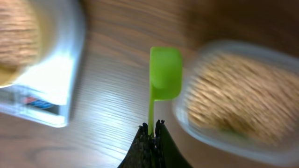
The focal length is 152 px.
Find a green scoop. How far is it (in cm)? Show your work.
Position in the image: (164, 72)
Edge pixels: (150, 90), (180, 91)
Span in the image = √((180 - 150)² + (91 - 90)²) = 30 px
Actual span ≈ 2.2 cm
Depth = focal length × actual span / span in the image = 152 × 2.2 / 30 = 11.1 cm
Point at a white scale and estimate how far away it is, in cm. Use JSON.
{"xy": [51, 93], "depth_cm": 23.1}
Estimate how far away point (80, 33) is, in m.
0.226
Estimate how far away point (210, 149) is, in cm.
26.3
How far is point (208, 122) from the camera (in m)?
0.191
